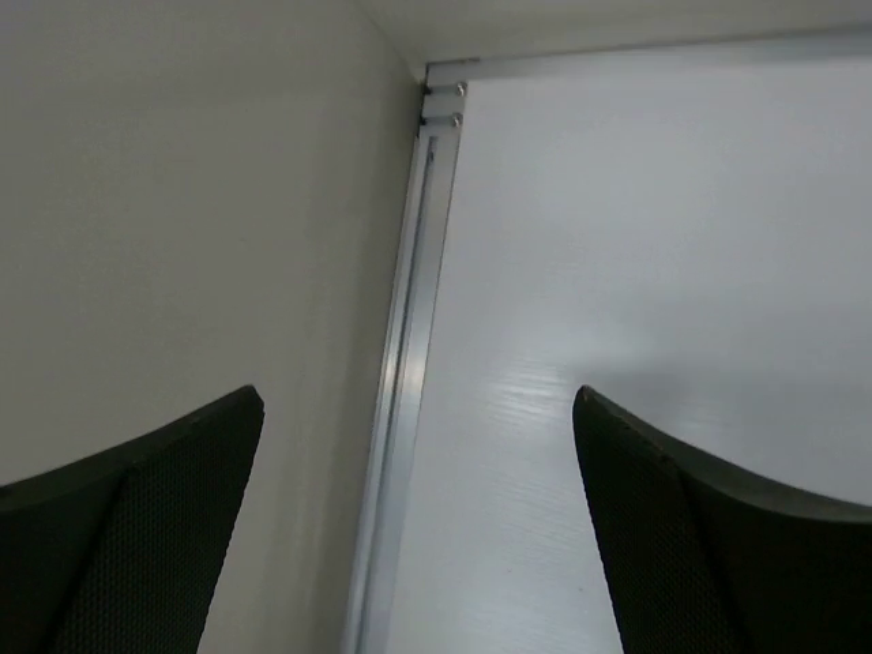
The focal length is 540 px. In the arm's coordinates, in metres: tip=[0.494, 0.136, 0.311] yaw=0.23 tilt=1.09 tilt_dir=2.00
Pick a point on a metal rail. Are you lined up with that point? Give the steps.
Metal rail: at (410, 341)
Spot straight below the gripper: (561, 415)
Offset right in the image ~ -0.131 m
Offset up in the image ~ 0.066 m
Image right, in the arm's axes = (cos(yaw), sin(yaw)) = (cos(0.23), sin(0.23)) = (0.974, 0.228)
Image up, in the arm's axes = (-sin(yaw), cos(yaw)) = (-0.228, 0.974)
Move = offset right * image right + offset up * image up = -0.131 * (0.974, 0.228) + 0.066 * (-0.228, 0.974) = (-0.143, 0.034) m
Goal = tip + move = (0.494, 0.136) + (-0.143, 0.034) = (0.351, 0.170) m
Distance to move = sqrt((-0.143)**2 + 0.034**2) = 0.147 m
Lined up (within 0.02 m)? 0.147 >= 0.02, so no
